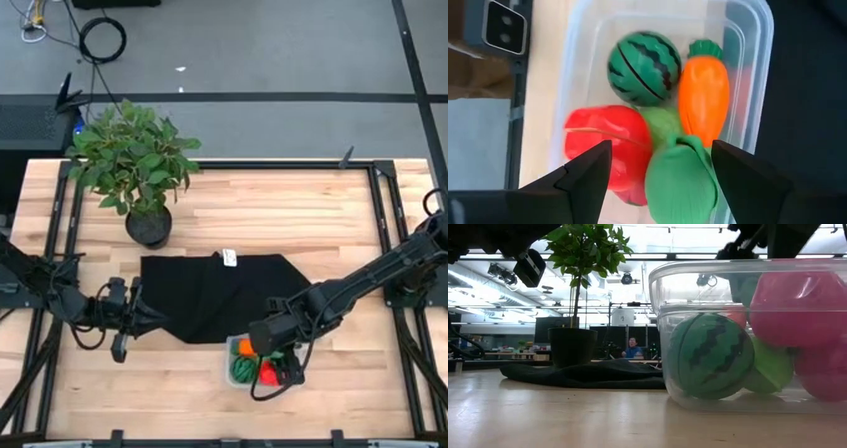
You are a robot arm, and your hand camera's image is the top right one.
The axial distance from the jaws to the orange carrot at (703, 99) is 1.7 cm.
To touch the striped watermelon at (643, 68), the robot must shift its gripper 1.2 cm left, 3.7 cm up and 3.6 cm forward.
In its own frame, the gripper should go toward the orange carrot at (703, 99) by 2.3 cm right and 2.2 cm up.
